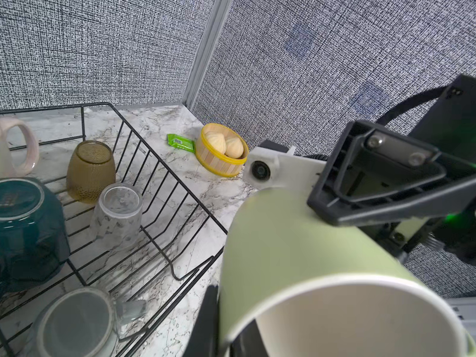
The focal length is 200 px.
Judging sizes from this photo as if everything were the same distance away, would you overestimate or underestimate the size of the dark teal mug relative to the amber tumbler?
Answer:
Overestimate.
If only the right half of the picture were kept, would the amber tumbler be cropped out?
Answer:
Yes.
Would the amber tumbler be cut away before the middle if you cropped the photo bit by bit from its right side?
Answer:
No.
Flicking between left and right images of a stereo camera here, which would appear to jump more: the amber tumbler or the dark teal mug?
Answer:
The dark teal mug.
